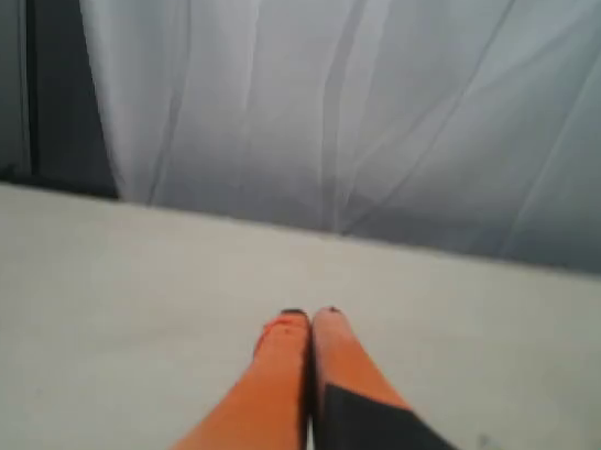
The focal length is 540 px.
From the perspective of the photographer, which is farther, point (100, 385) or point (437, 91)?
point (437, 91)

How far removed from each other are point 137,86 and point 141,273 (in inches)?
9.58

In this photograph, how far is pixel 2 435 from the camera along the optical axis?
395 millimetres

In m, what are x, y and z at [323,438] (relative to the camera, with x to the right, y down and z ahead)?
(0.004, 0.034, 0.089)

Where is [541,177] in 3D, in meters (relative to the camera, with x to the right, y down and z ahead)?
(0.329, -0.065, 0.741)

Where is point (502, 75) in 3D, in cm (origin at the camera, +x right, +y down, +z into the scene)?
(24.7, -18.3, 65.7)

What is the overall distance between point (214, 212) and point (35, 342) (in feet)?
1.10

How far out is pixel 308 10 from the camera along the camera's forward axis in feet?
2.02

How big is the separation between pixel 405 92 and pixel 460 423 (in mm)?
386

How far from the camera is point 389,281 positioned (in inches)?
25.19

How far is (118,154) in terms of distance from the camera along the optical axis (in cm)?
70.5

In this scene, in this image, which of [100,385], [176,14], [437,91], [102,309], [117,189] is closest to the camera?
[100,385]

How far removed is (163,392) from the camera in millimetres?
449

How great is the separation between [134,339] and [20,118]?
679mm

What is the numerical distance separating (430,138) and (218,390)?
0.42 metres

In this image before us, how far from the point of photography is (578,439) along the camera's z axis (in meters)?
0.49

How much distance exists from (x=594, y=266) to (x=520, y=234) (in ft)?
0.47

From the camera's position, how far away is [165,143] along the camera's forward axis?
0.70 meters

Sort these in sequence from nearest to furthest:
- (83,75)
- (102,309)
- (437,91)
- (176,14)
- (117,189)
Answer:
(102,309), (176,14), (437,91), (117,189), (83,75)

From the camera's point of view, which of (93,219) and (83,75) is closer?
(93,219)

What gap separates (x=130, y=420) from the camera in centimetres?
42.3

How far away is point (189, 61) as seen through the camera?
65.1 cm
